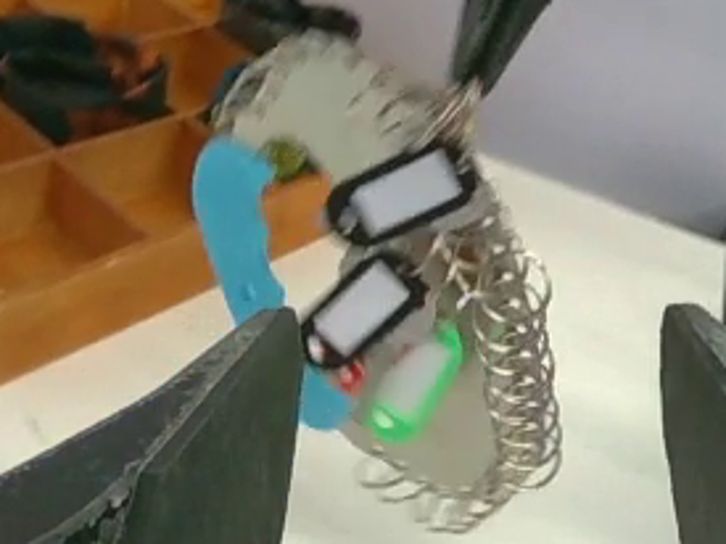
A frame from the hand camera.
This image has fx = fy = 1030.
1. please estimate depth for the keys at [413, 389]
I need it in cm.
About 32.4 cm.
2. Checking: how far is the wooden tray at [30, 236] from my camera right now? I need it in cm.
About 56.9 cm.
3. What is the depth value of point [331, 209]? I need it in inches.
About 12.1 in.
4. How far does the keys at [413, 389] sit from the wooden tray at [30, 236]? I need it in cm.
About 31.5 cm.
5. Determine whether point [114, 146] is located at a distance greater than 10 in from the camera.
Yes.
